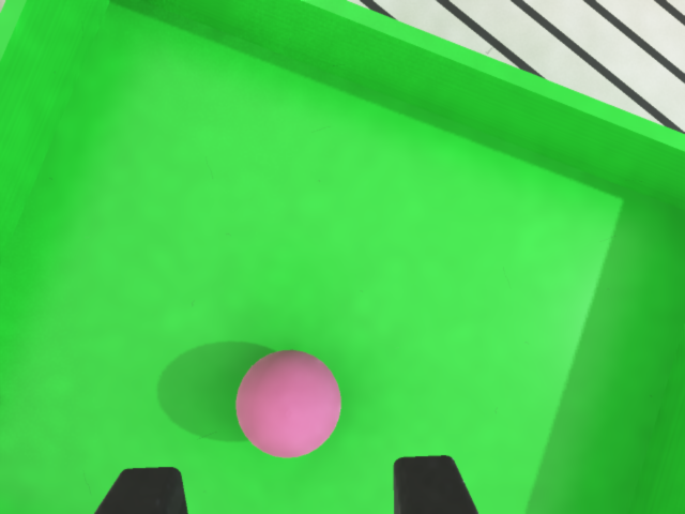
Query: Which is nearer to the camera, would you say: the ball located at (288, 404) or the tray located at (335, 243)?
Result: the ball
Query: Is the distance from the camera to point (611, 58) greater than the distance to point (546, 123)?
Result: yes
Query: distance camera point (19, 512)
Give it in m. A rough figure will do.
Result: 0.17 meters
